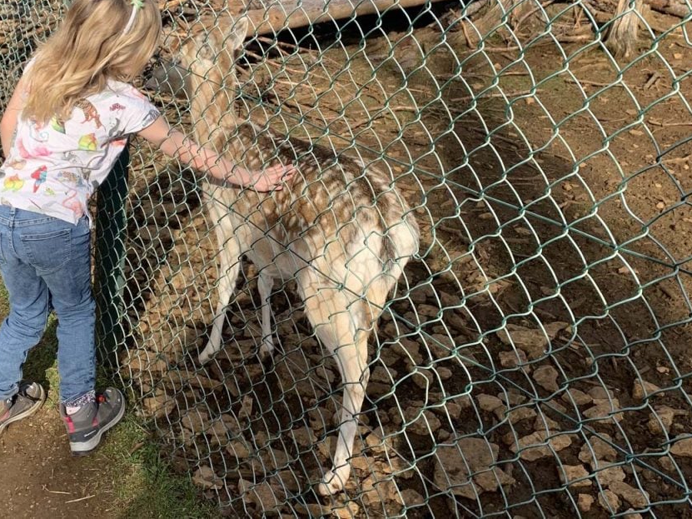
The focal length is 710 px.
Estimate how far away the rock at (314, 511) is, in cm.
331.2
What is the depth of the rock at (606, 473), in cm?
338.7
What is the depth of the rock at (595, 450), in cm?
354.9
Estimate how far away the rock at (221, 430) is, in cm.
368.6
